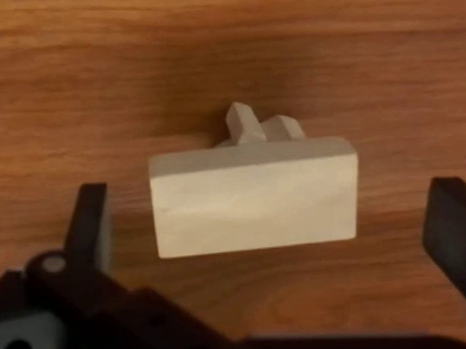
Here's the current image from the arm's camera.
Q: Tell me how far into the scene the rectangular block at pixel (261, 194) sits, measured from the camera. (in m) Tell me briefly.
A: Estimated at 0.162 m.
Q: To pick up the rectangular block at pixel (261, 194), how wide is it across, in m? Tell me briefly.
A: About 0.030 m, judging by the image.
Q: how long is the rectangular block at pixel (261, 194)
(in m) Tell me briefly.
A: I'd guess 0.056 m.
